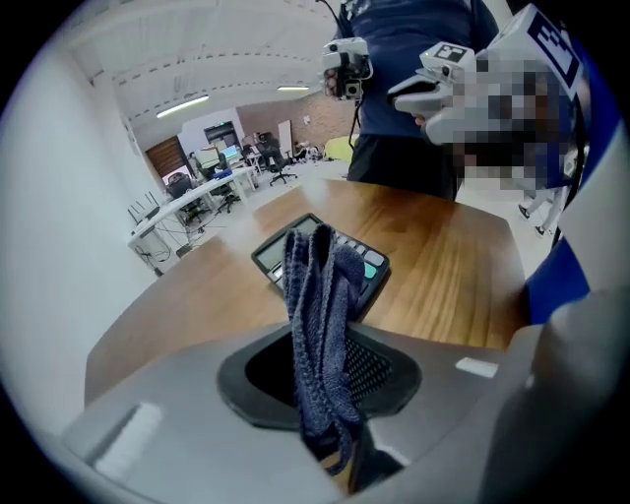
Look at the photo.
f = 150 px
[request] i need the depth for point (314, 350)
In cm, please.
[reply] Around 7.5cm.
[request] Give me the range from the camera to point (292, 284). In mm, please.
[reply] About 90mm.
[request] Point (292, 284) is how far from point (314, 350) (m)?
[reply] They're about 0.041m apart.
